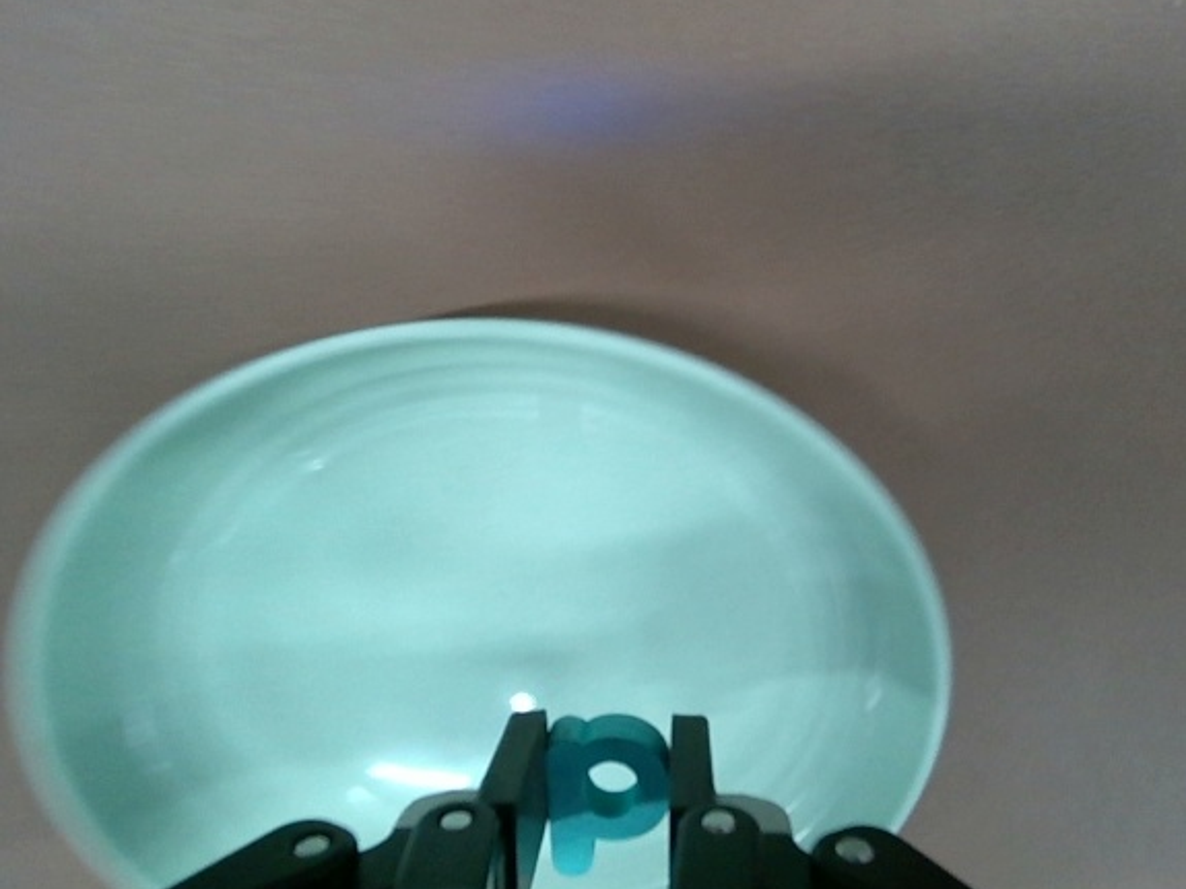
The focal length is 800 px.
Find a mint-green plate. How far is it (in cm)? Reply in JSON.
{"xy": [397, 537], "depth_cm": 17.3}
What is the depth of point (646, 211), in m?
0.15
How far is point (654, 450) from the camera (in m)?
0.17
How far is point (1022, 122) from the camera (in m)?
0.15
